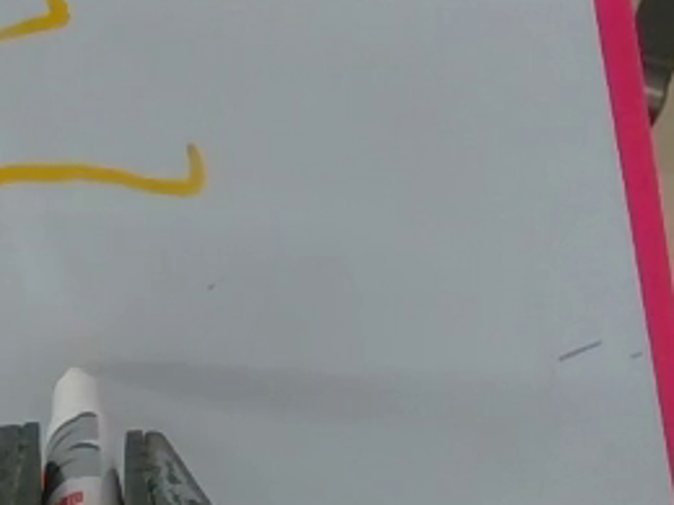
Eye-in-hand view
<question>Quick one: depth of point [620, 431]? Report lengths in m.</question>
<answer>About 0.246 m</answer>
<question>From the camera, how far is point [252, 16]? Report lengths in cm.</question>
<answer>About 17.8 cm</answer>
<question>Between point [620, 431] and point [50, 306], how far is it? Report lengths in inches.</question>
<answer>About 4.9 in</answer>
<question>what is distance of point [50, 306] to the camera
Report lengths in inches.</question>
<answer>About 7.4 in</answer>
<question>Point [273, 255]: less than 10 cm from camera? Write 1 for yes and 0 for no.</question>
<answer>0</answer>
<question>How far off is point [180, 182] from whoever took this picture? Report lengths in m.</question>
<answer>About 0.186 m</answer>
